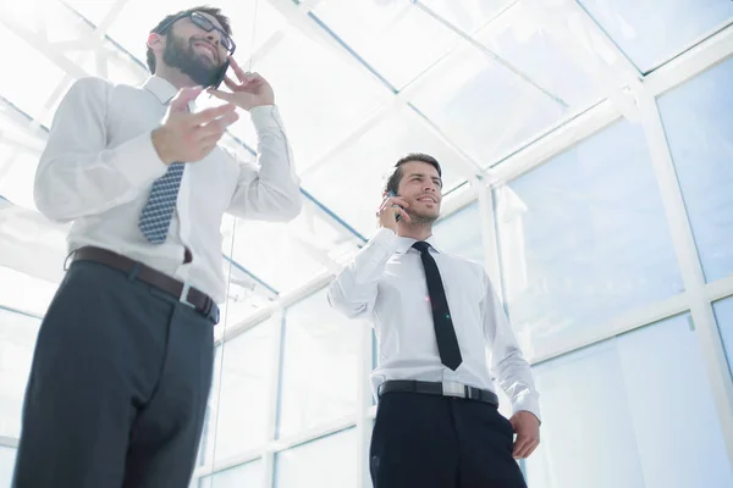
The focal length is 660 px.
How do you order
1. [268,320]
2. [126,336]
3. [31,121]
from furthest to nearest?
[268,320], [31,121], [126,336]

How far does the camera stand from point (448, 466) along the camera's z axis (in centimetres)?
152

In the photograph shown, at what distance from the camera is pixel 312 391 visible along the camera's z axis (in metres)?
5.69

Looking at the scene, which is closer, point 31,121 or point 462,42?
point 462,42

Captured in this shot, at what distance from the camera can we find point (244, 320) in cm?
670

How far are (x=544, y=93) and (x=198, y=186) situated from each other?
3341mm

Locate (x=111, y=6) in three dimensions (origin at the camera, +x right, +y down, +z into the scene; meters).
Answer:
(-1.77, -1.66, 4.58)

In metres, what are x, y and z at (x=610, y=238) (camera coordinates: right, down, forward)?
(1.36, -0.03, 3.67)

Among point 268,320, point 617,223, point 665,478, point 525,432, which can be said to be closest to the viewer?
point 525,432

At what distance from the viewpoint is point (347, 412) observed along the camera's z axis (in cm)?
520

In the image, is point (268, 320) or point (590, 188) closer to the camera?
point (590, 188)

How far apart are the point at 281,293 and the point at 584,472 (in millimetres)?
3714

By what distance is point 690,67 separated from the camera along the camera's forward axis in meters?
3.53

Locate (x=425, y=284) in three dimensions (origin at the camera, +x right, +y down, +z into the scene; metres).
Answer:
(0.18, 0.12, 1.97)

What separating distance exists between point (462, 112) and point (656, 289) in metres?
1.80

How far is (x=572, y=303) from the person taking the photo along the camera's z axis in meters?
3.79

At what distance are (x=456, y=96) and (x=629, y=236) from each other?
1.52 m

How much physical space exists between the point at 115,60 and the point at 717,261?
415cm

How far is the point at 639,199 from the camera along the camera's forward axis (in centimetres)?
359

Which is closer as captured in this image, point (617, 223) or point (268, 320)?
point (617, 223)

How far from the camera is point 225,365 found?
668 centimetres

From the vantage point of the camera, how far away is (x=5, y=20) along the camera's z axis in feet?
14.7

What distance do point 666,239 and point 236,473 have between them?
14.5 feet
